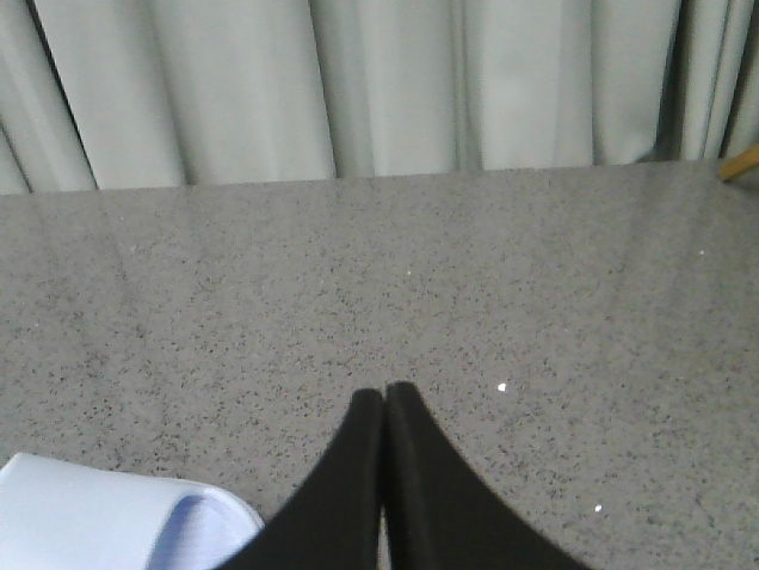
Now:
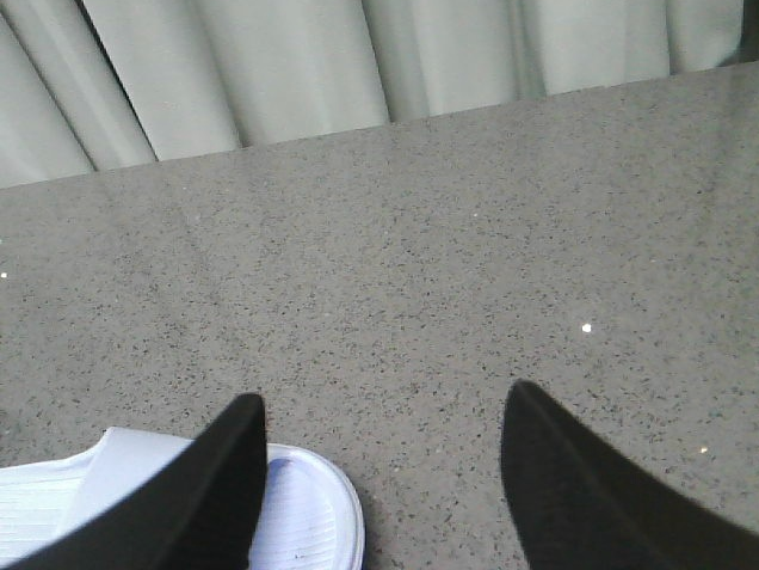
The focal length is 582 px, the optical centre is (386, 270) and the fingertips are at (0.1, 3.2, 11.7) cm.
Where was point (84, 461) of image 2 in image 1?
out of view
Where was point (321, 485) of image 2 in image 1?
[233, 525]
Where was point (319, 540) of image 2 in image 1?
out of view
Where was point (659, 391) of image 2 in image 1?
[562, 450]
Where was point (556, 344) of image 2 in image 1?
[473, 400]
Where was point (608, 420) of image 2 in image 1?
[514, 474]
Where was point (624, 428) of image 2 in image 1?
[529, 483]
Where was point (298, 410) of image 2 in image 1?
[217, 449]
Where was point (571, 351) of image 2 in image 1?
[486, 408]
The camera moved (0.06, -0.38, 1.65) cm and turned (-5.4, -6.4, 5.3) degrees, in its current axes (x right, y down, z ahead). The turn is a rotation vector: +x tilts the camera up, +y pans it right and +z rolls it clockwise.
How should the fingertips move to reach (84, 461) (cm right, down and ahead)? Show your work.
Same point in image 1: out of view, so can't triangulate
Depth: about 31.0 cm
Right of the camera: about -15.9 cm
Down from the camera: about 10.0 cm
From the fingertips = (right, down, depth) - fingertips = (-15.9, 10.0, 31.0) - (0.1, 3.2, 11.7) = (-16.0, 6.8, 19.3) cm
Between the fingers? no
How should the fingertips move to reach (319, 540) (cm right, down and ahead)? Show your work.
Same point in image 1: out of view, so can't triangulate
Depth: about 26.1 cm
Right of the camera = (x - centre x) * depth / focal length = (319 - 386) * 26.1 / 582 = -3.0 cm
Down from the camera = (y - centre y) * depth / focal length = (540 - 270) * 26.1 / 582 = 12.1 cm
From the fingertips = (right, down, depth) - fingertips = (-3.0, 12.1, 26.1) - (0.1, 3.2, 11.7) = (-3.1, 8.9, 14.4) cm
Between the fingers? no
